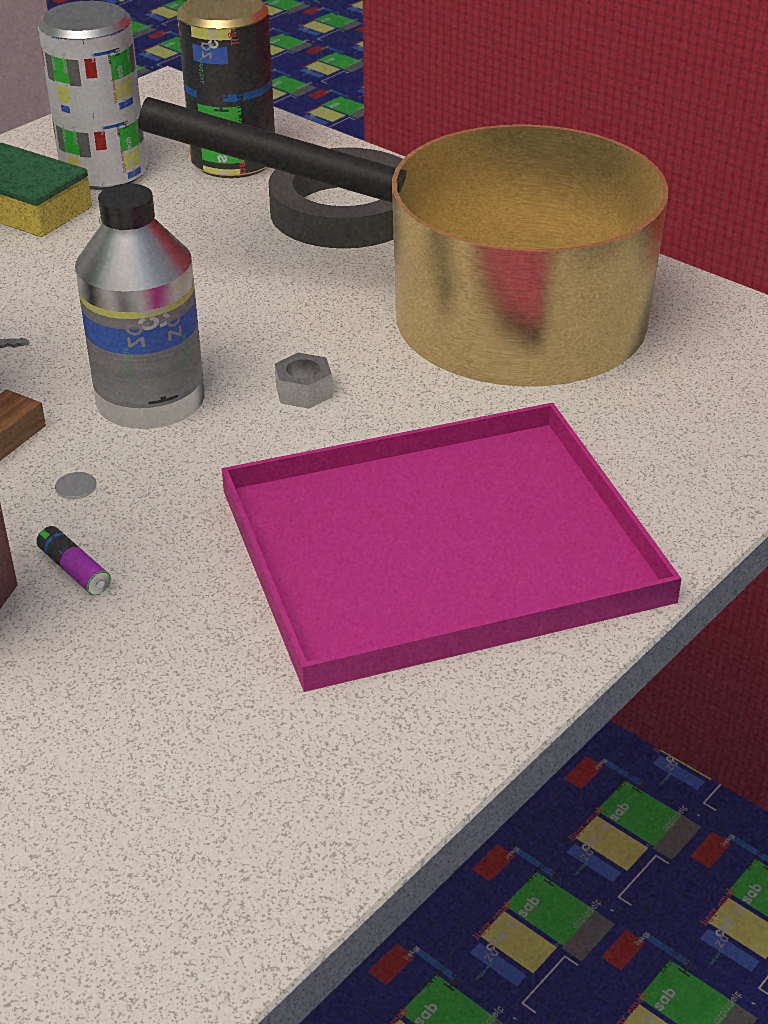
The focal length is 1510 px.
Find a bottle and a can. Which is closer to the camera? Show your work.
Bottle: at (139, 315), depth ≈ 84.5 cm
Can: at (94, 90), depth ≈ 107.9 cm
Compare the depths: 84.5 < 107.9
Closer: bottle
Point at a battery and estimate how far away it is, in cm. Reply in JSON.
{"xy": [73, 560], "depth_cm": 78.0}
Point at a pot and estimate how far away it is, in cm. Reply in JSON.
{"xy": [495, 203], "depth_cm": 102.6}
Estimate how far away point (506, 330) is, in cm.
90.1
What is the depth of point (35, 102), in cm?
144.3
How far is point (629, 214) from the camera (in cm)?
98.6
